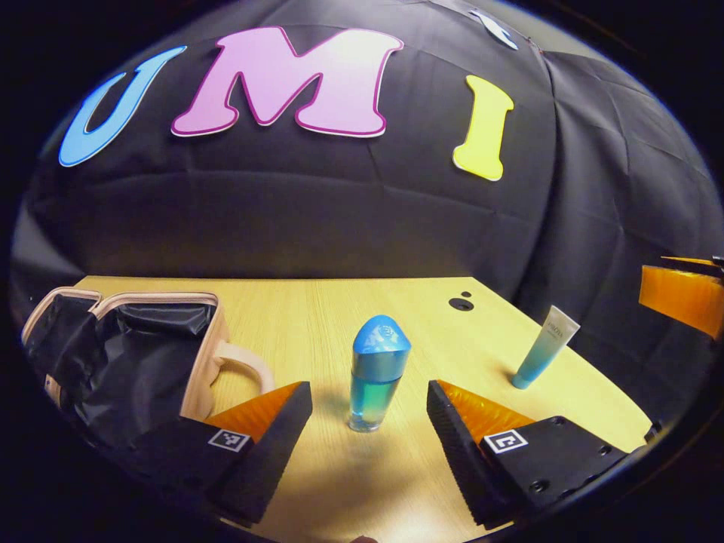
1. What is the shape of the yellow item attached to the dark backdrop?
It is shaped like a capital letter I with broad ends.
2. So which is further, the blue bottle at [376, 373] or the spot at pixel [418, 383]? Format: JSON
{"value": "spot at pixel [418, 383]"}
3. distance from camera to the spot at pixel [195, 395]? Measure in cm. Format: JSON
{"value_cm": 14.4}
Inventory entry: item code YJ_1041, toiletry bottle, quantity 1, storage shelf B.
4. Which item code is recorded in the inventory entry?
YJ_1041
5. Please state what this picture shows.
The picture shows a wide-angle view from a gripper above a light wooden table holding several items, in front of a dark fabric backdrop.
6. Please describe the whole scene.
A gripper with black and orange jaws reaches over a light wooden table on which stand a bottle, a tube and an open case with a dark lining. Behind the table hangs a dark fabric backdrop decorated with large colourful letters. The view is strongly curved, with dark edges around it.
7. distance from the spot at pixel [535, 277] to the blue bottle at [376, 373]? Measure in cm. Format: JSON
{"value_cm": 72.5}
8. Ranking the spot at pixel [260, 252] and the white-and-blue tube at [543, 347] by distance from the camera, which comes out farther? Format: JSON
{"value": "spot at pixel [260, 252]"}
